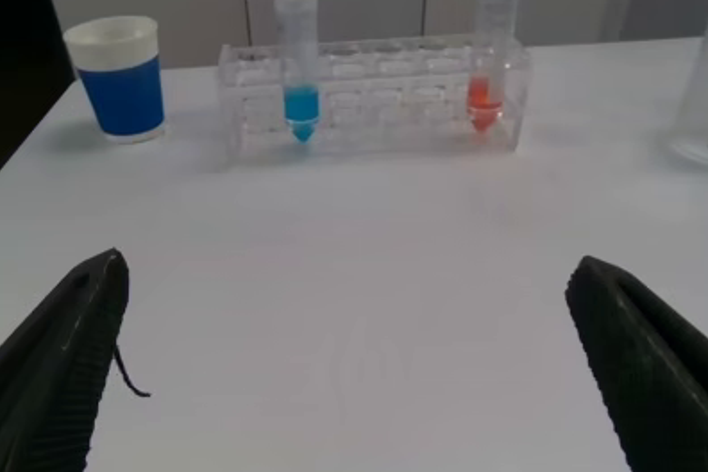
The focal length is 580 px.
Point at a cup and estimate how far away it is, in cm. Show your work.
Pixel: (111, 43)
Endpoints: (108, 19), (119, 142)
Size in the image = sqrt((119 - 108)**2 + (142 - 19)**2) = 123 px
Real size ~ 10.5 cm
Depth = focal length * real size / size in the image = 580 * 10.5 / 123 = 49.5 cm
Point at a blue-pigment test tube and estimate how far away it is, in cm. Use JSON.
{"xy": [294, 2], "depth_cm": 41.3}
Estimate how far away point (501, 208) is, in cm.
40.4
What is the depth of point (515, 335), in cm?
31.0
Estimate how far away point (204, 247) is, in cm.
38.9
